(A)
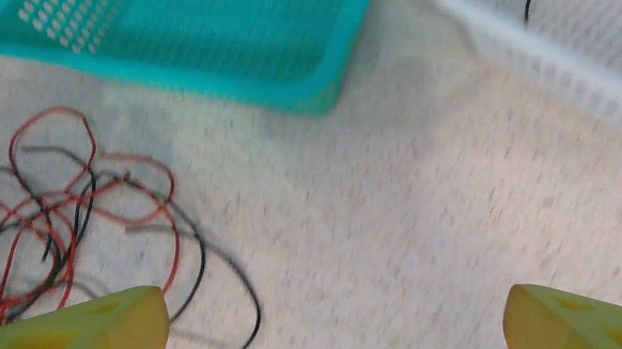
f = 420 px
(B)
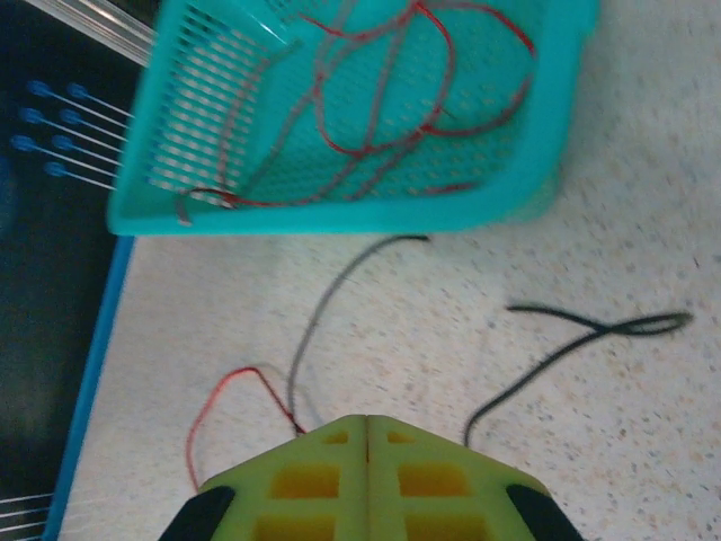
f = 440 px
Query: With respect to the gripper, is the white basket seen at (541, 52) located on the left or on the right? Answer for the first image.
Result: right
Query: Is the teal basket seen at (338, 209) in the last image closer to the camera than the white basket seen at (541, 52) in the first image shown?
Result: yes
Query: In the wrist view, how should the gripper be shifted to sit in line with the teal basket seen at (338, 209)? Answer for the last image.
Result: 1.1 centimeters to the left / 1.7 centimeters up
